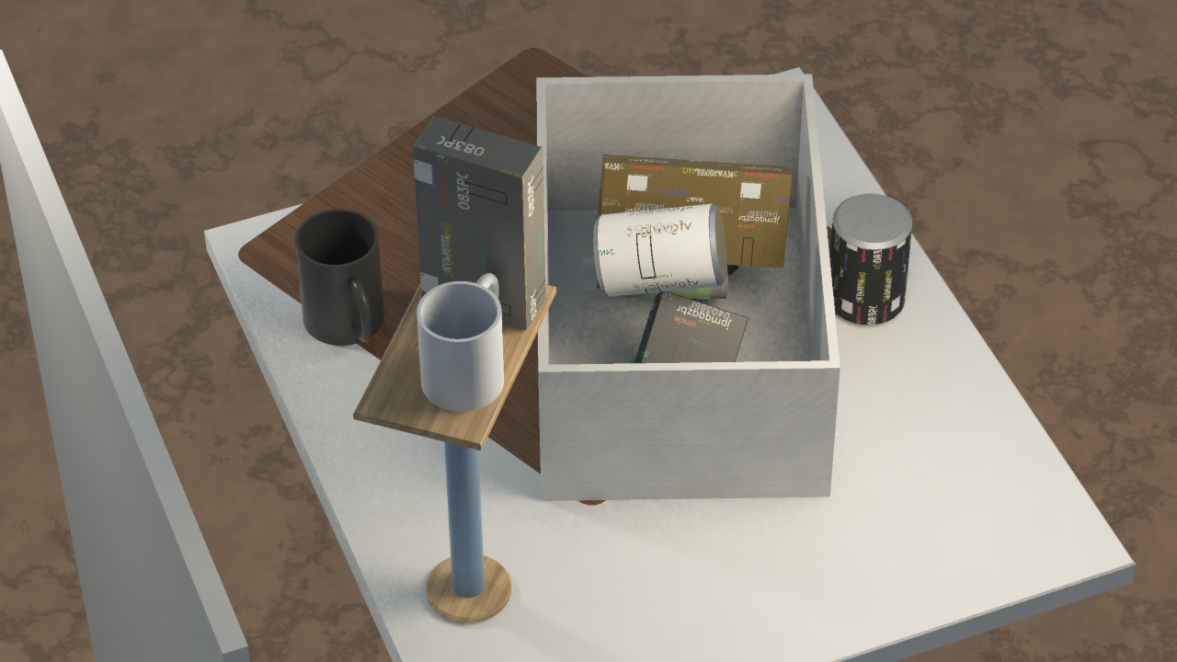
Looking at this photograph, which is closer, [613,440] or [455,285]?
[455,285]

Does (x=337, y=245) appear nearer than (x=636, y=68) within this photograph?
Yes

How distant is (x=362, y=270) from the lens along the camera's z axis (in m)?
2.915

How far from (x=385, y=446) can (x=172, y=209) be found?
1547 millimetres

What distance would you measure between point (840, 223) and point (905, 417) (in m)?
0.189

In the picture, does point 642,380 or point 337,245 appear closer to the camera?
point 642,380

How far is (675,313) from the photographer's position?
284.4 centimetres

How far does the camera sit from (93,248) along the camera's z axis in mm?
4306

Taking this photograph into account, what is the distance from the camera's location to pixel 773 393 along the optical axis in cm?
274.1

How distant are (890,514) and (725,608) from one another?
0.185 metres

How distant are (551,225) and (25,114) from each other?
55.3 centimetres

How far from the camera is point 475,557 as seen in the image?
8.916 ft

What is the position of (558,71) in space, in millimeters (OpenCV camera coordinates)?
(-31, -267, 3242)

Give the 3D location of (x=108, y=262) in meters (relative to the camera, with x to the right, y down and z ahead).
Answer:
(-0.651, -0.093, 4.287)

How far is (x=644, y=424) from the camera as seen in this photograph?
2.768 meters

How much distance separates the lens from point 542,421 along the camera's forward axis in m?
2.763

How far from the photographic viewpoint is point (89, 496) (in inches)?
118.87
